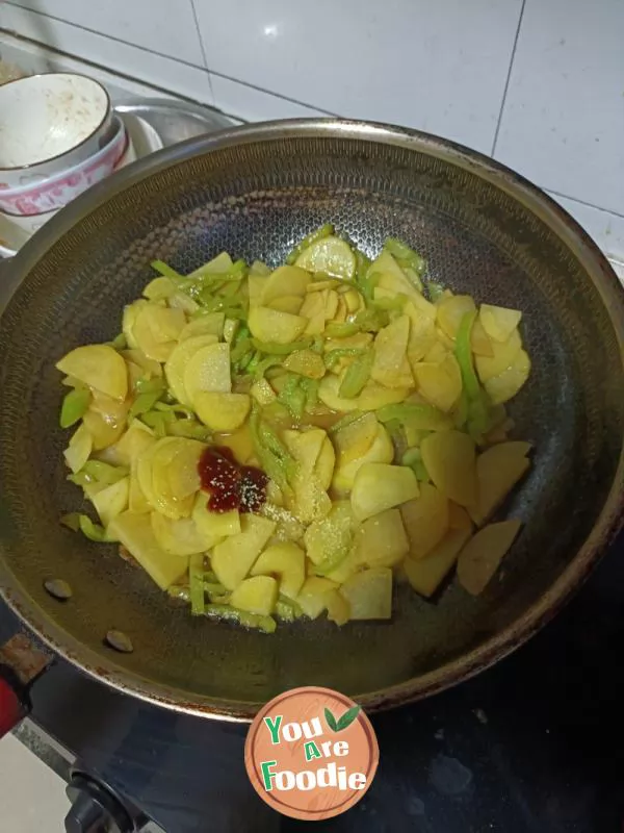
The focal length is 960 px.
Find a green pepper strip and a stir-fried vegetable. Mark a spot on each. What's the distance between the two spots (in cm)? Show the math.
Green pepper strip: at (414, 415), depth ≈ 47.1 cm
Stir-fried vegetable: at (299, 432), depth ≈ 47.8 cm
Gap across the image ≈ 5.7 cm
Depth gap = 47.8 - 47.1 = 0.7 cm
Distance = sqrt(gap across the image^2 + depth gap^2) = sqrt(5.7^2 + 0.7^2) = 5.7 cm
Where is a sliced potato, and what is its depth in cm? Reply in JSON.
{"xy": [497, 477], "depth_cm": 45.4}
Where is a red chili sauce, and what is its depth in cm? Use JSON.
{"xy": [231, 482], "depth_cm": 46.1}
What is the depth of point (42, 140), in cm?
59.9
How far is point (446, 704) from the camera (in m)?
0.416
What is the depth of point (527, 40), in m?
0.464
